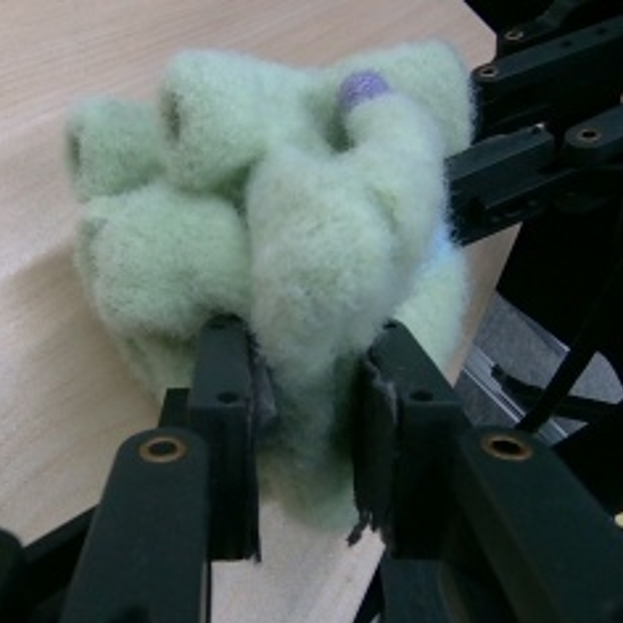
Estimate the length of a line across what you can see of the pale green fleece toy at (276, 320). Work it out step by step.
Real span ≈ 7.7 cm
Edges: (267, 61), (283, 502)
Span in the image = √((283 − 267)² + (502 − 61)²) = 441 px
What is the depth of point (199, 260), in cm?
9.3
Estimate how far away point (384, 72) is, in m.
0.109
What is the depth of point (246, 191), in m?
0.094
